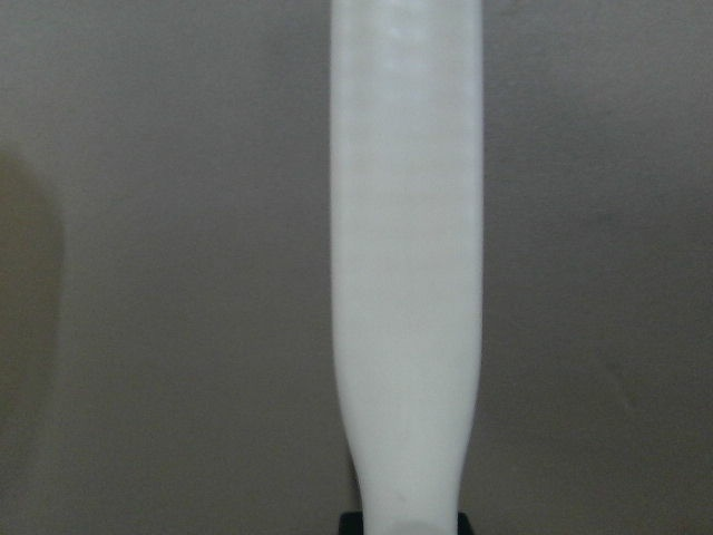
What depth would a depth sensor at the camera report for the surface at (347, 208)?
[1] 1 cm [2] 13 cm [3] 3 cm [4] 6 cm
2
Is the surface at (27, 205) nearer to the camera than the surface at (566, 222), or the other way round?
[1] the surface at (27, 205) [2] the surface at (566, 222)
2
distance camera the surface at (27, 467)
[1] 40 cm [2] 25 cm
2
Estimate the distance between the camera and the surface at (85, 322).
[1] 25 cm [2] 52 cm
1
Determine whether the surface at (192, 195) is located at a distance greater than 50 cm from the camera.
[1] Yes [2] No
2
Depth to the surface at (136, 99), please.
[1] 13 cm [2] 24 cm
2
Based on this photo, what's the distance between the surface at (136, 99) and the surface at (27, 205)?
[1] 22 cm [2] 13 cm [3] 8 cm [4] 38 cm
3
